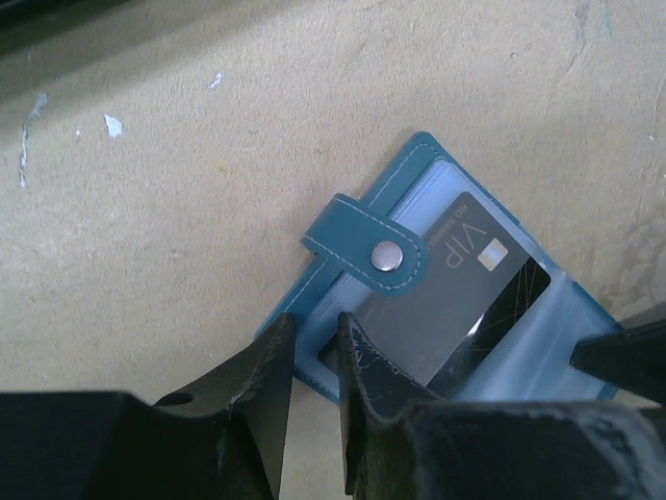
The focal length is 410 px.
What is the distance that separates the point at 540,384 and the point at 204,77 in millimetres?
179

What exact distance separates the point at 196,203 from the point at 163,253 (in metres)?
0.021

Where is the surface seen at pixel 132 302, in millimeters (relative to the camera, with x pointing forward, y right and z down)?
(141, -72, 17)

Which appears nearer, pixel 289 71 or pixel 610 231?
pixel 289 71

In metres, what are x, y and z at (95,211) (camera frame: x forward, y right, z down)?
(0.134, -0.081, -0.014)

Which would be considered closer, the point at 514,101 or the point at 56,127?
the point at 56,127

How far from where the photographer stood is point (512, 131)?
166 mm

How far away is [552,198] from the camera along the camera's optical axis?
0.573 feet

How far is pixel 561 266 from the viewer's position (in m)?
0.181

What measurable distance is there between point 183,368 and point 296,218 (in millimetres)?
69

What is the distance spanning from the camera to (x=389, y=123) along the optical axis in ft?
0.504

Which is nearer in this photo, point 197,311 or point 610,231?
point 197,311

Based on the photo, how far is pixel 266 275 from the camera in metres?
0.150

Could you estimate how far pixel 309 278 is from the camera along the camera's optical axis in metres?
0.150

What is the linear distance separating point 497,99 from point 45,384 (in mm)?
199

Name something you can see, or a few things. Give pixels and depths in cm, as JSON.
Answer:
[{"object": "dark card", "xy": [468, 282], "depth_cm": 15.8}]

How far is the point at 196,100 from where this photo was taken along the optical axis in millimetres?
137

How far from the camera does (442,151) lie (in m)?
0.152
